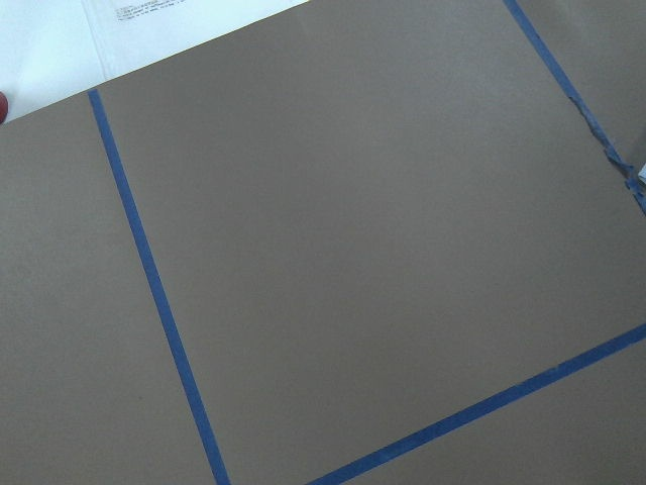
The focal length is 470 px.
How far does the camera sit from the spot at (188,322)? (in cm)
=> 38.7 cm.
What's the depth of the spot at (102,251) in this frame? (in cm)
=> 40.6 cm.
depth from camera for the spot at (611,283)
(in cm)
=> 37.7 cm.
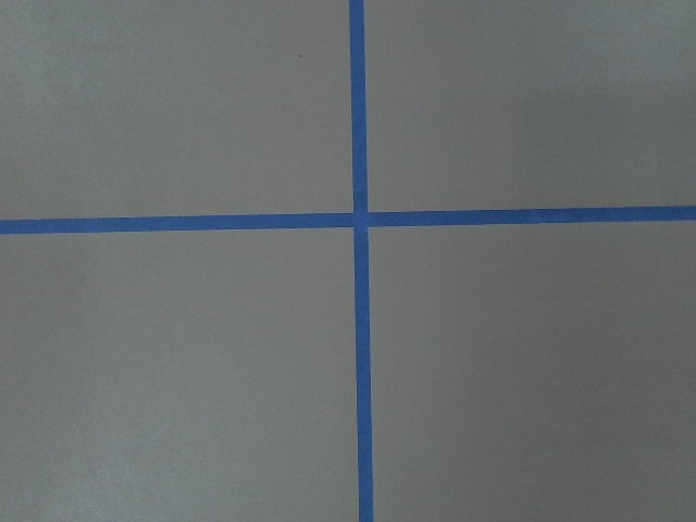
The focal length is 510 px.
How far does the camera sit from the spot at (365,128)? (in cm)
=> 34.8 cm.
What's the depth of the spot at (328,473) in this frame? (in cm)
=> 35.6 cm.
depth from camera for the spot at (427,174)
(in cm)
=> 34.8 cm.
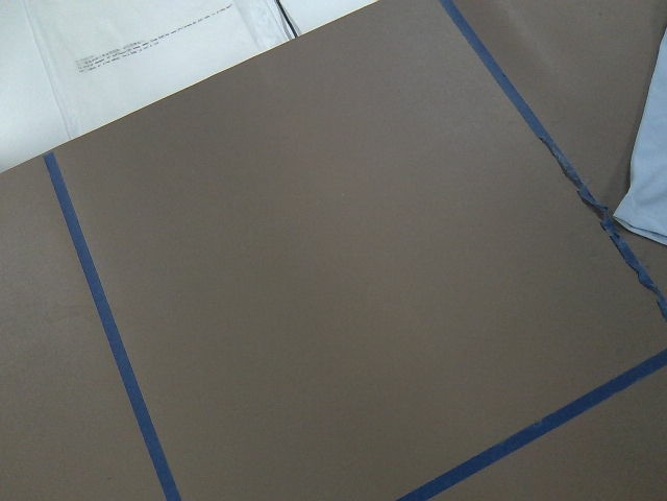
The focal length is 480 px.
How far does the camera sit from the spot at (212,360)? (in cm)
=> 38.6 cm.
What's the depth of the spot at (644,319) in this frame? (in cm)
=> 37.9 cm.
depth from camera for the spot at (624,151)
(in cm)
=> 41.9 cm.
